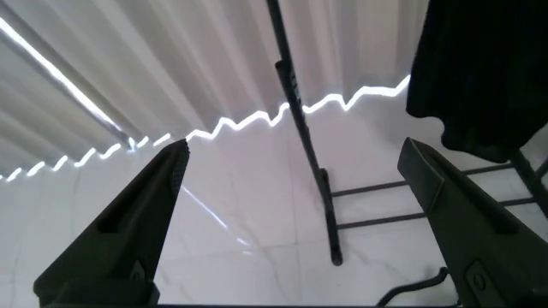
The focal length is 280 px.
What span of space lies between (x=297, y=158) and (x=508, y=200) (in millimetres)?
810

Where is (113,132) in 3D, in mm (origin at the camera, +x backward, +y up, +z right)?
(-1530, 128, -859)

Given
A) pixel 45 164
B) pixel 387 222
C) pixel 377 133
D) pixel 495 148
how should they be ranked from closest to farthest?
1. pixel 495 148
2. pixel 387 222
3. pixel 377 133
4. pixel 45 164

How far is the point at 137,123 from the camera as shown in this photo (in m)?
1.485

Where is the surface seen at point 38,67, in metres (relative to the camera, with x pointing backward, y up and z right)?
(-1.184, 0.377, -0.988)

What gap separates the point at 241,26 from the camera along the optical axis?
1.094m

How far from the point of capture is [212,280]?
1.118 metres

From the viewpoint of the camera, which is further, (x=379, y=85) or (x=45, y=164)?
(x=45, y=164)

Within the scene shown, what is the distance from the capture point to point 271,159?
1348 mm

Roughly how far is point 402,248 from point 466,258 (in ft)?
3.191

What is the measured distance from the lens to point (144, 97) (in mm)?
1350

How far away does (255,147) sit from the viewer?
1403 mm

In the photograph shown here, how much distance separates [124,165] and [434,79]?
59.57 inches

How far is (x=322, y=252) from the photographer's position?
3.505ft

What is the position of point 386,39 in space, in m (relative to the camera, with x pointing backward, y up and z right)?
(-1.202, 0.502, 0.505)

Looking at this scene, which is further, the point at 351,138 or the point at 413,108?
the point at 351,138

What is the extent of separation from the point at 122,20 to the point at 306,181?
966 millimetres

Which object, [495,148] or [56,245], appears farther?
[56,245]

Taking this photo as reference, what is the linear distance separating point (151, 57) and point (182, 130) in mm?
463

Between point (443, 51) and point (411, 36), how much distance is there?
2.139ft

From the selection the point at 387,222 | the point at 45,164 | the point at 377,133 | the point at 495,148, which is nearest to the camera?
the point at 495,148

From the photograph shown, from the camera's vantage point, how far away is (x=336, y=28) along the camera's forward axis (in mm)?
1130

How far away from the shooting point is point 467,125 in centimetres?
72.3
